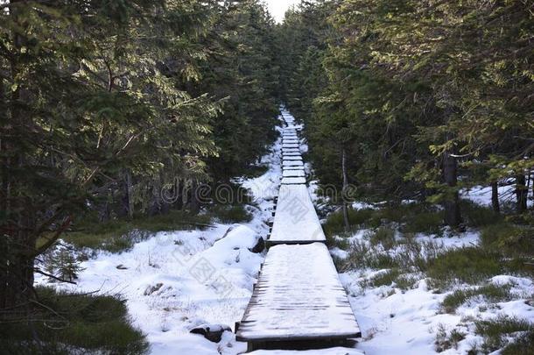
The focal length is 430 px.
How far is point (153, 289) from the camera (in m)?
9.297
